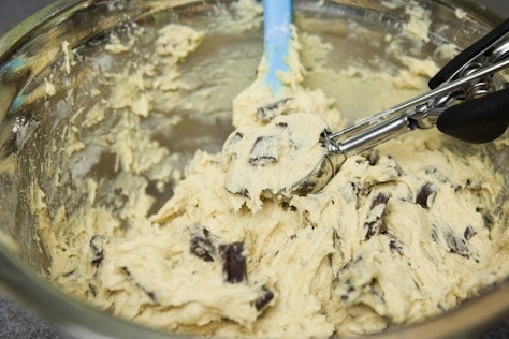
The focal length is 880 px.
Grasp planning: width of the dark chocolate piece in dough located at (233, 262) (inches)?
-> 0.3 inches
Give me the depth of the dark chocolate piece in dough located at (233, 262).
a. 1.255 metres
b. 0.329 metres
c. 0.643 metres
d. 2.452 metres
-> b. 0.329 metres
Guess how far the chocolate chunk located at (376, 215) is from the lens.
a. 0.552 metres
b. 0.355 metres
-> b. 0.355 metres
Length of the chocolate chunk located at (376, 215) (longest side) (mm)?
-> 20 millimetres
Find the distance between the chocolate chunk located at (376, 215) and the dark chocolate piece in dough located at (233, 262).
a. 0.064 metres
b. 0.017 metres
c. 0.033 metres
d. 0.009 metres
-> a. 0.064 metres
